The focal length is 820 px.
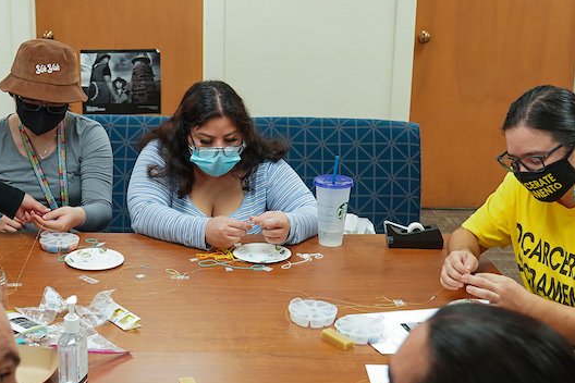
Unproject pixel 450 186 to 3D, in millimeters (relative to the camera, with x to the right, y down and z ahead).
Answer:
(979, -29, 5212)

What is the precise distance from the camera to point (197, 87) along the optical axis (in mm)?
2530

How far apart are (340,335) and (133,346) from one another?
1.47 ft

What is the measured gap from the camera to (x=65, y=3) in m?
4.56

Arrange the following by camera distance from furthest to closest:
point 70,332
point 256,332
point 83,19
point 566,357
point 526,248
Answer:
point 83,19 → point 526,248 → point 256,332 → point 70,332 → point 566,357

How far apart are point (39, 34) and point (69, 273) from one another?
2905mm

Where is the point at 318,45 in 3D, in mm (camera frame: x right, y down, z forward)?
(166, -837, 4746)

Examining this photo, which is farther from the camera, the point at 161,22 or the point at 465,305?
the point at 161,22

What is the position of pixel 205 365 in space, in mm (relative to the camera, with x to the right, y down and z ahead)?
(-169, 355, 1656)

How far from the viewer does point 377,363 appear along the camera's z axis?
1.71 m

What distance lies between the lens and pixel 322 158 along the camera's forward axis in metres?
3.25

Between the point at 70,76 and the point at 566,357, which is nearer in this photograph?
the point at 566,357

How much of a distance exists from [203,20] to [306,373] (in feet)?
10.9

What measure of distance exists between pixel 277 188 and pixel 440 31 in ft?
8.59

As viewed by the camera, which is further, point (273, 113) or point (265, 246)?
point (273, 113)

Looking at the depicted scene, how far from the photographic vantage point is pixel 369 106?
4870mm

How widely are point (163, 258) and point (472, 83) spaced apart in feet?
10.4

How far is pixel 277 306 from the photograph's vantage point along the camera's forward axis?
197cm

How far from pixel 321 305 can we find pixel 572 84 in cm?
361

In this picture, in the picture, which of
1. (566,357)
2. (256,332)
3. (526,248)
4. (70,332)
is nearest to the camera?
(566,357)

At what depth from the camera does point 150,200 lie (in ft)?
8.16

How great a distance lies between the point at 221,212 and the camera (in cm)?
258

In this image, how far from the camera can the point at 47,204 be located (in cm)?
269
